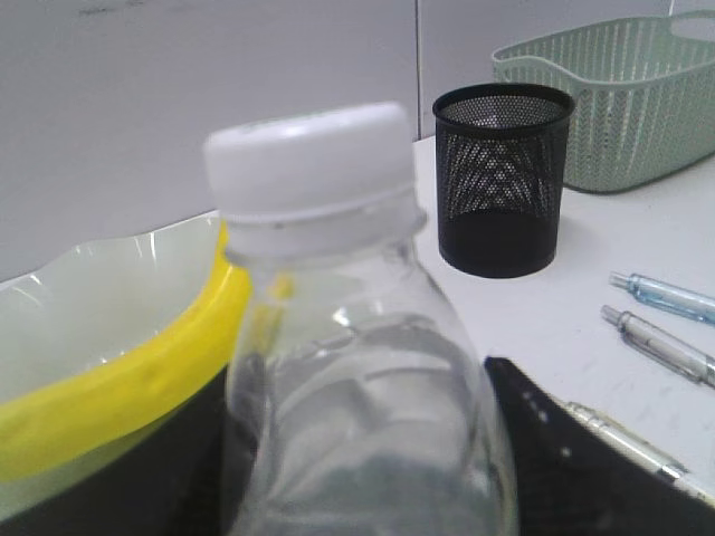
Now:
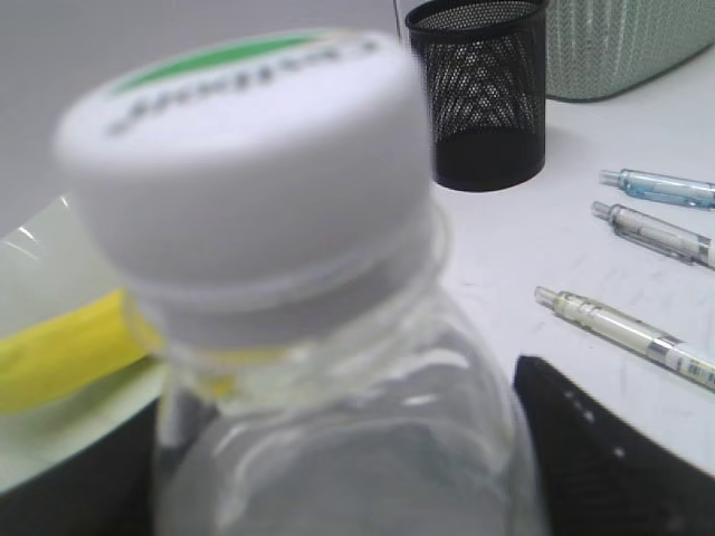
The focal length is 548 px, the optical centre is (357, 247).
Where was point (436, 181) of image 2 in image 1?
[446, 259]
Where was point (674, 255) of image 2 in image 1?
[682, 372]
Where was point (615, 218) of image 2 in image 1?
[624, 325]
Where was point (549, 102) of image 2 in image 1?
[563, 191]
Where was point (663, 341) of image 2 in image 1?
[670, 468]
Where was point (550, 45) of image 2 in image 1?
[567, 137]
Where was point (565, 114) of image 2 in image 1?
[578, 204]
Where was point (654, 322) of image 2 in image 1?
[661, 445]
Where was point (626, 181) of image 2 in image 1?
[635, 286]
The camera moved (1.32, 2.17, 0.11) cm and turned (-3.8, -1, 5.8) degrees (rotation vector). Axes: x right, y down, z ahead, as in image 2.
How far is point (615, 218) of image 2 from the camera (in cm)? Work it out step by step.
In image 1: (624, 325)
Lens distortion: small
Without the rotation = (624, 325) rotated by (3.8, 1, -5.8) degrees = (639, 261)
Shift in y = 261 − 218 = 43 px
Pixels from centre = 261 − 247 = 14 px
Depth = (focal length × move down − pixels from centre × move ahead) ÷ shift = (548 × 2.17 − 14 × 0.11) ÷ 43 = (1189.16 − 1.54) ÷ 43 = 1187.62 ÷ 43 = 27.6 cm
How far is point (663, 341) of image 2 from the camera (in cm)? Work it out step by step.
In image 1: (670, 468)
Lens distortion: small
Without the rotation = (670, 468) rotated by (3.8, 1, -5.8) degrees = (694, 396)
Shift in y = 396 − 341 = 55 px
Pixels from centre = 396 − 247 = 149 px
Depth = (focal length × move down − pixels from centre × move ahead) ÷ shift = (548 × 2.17 − 149 × 0.11) ÷ 55 = (1189.16 − 16.39) ÷ 55 = 1172.77 ÷ 55 = 21.3 cm
